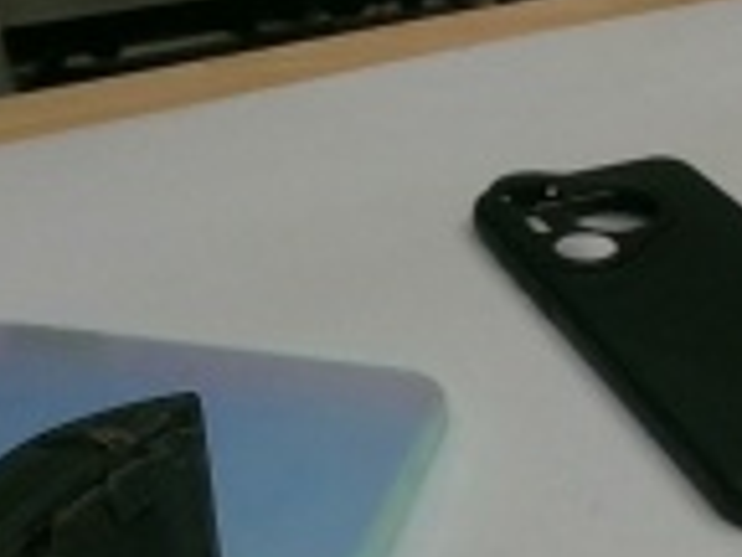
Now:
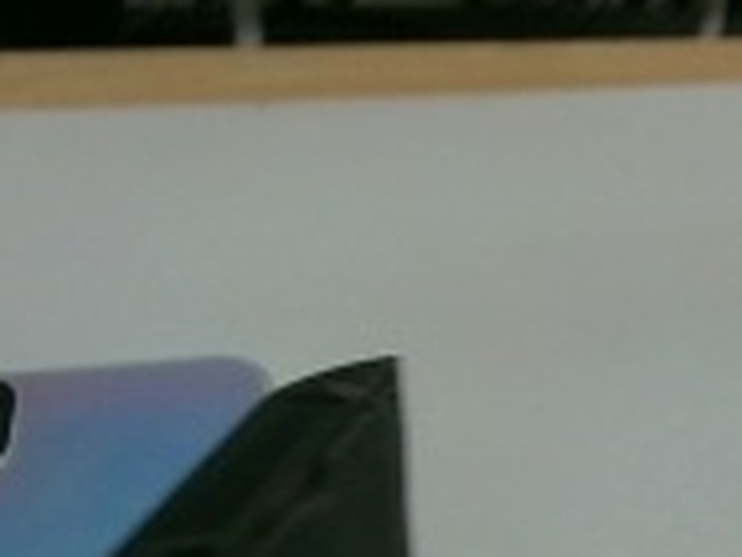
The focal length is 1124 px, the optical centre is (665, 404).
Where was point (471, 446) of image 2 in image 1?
hidden
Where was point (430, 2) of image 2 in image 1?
[198, 45]
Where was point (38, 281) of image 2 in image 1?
out of view
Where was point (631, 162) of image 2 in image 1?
[331, 142]
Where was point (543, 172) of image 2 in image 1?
[241, 167]
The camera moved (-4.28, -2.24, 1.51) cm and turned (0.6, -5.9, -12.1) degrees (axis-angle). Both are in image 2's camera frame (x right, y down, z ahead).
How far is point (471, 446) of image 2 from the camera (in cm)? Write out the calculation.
In image 1: hidden, so can't triangulate
Depth ~ 25.7 cm
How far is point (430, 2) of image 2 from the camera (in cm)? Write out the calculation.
In image 1: (198, 45)
Lens distortion: small
With the camera's turn undone = (198, 45) rotated by (-0.6, 5.9, 12.1) degrees = (409, -5)
Shift in x = 409 - 430 = -21 px
Pixels from centre = 409 - 665 = -256 px
Depth = (focal length * move right - pixels from centre * move ahead) / shift = (1124 * (-4.28) - (-256) * 1.51) / (-21) = (-4810.72 - (-386.56)) / (-21) = -4424.16 / (-21) = 210.7 cm
